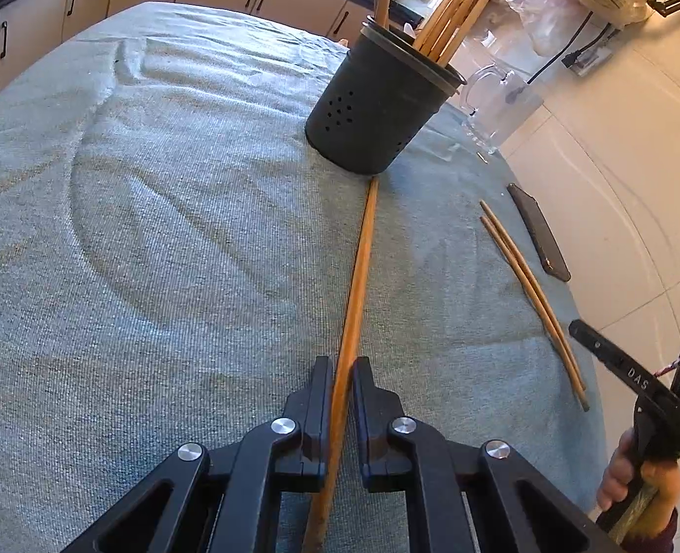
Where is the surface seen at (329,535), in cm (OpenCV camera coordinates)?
(-0.4, 10.1, 8.7)

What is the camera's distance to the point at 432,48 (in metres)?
0.175

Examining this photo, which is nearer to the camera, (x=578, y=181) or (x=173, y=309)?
(x=173, y=309)

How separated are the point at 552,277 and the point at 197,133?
1.366 feet

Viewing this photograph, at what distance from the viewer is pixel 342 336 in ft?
0.454

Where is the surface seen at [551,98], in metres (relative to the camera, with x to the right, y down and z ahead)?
(0.485, -0.418, 0.481)

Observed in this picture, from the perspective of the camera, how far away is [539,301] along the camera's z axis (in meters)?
0.258

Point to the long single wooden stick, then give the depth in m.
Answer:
(360, 275), 0.159 m

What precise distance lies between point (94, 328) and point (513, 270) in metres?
0.324

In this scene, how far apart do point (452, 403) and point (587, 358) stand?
0.296 m

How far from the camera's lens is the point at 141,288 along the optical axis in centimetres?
10.4

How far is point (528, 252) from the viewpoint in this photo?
0.318 m

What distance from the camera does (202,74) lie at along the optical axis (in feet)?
0.638

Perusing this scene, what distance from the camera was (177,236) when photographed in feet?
0.405

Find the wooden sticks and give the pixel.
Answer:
(451, 17)

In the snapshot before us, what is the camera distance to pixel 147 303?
0.103 meters

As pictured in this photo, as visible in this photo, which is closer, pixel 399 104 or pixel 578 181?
pixel 399 104

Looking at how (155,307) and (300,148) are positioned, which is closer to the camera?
(155,307)

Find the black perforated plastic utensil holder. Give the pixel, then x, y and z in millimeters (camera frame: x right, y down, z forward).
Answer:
[378, 108], at (24, -105, 168)
